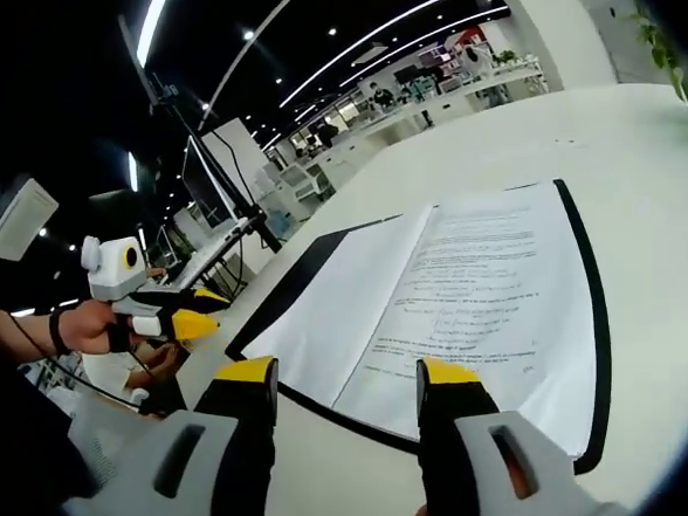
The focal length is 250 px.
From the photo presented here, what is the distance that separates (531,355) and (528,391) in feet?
0.085

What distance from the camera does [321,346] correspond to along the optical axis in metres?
0.249

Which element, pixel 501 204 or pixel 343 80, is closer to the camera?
pixel 501 204

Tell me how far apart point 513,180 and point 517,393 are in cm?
30.3

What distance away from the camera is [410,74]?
4.219 metres

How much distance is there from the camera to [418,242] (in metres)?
0.297

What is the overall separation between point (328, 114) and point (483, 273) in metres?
5.774

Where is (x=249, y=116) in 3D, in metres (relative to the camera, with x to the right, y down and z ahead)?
(-2.101, -3.159, 4.587)

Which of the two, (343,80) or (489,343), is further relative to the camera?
(343,80)

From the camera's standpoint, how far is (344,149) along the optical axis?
8.560 ft

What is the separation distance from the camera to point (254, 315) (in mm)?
425

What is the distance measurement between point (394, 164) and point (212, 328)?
0.686m

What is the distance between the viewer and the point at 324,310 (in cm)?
30.4

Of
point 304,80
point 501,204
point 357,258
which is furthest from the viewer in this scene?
point 304,80

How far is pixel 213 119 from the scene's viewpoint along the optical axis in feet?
12.475

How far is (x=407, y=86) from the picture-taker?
435.4cm

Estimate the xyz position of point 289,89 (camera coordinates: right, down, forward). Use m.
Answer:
(-1.193, -3.703, 4.433)

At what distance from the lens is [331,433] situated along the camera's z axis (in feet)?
0.537

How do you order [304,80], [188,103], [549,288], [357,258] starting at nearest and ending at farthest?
[549,288] < [357,258] < [188,103] < [304,80]

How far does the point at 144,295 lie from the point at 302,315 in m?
0.216

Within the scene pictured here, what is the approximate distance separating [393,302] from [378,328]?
32 millimetres

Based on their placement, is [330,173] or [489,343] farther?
[330,173]

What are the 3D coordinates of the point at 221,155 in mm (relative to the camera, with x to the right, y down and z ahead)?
(-2232, -1878, 3847)
